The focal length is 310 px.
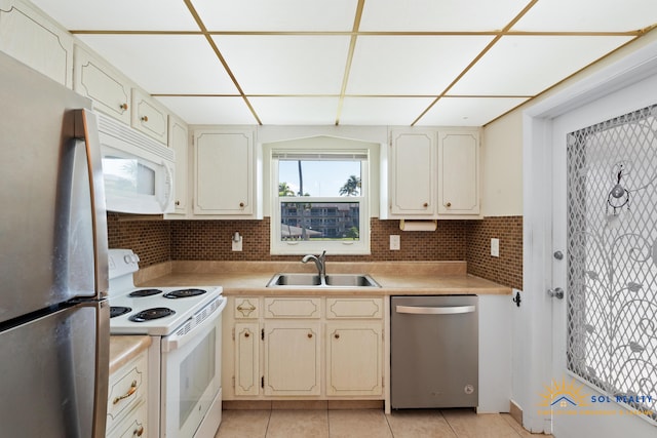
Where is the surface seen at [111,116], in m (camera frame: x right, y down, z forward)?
(-1.07, -0.51, 1.54)

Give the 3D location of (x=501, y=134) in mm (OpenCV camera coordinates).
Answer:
(1279, -622, 2311)

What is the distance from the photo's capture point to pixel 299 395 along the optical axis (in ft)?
7.13

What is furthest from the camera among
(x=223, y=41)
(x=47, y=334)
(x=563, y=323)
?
(x=563, y=323)

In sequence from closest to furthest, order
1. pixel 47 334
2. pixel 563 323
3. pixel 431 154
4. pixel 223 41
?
pixel 47 334
pixel 223 41
pixel 563 323
pixel 431 154

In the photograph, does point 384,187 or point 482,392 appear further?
point 384,187

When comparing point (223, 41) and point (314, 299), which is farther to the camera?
point (314, 299)

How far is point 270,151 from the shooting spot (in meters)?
2.87

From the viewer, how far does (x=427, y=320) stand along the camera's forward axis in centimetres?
213

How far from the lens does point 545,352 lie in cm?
199

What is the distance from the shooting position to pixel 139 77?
1.70 m

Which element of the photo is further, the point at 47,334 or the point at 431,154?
the point at 431,154

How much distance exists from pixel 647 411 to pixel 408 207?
169cm

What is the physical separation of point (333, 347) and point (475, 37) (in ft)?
6.46

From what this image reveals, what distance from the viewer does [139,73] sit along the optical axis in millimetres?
1653

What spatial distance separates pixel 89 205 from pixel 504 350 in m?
2.48

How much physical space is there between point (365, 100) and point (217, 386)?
6.88ft

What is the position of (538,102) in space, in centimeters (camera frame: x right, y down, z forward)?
(130, -73, 194)

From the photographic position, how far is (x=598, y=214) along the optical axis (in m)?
1.66

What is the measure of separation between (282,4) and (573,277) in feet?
6.87

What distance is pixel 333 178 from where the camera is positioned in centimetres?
297

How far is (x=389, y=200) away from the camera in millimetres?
2545

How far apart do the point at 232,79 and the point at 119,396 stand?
156 cm
